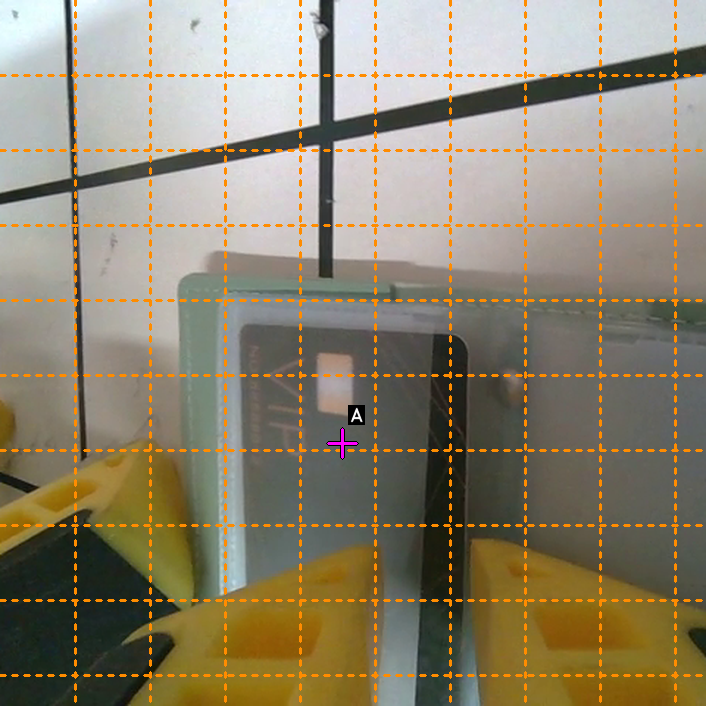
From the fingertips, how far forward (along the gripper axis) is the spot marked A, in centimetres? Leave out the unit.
2.8
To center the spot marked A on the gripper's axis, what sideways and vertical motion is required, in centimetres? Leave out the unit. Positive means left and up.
[1.6, 0.6]
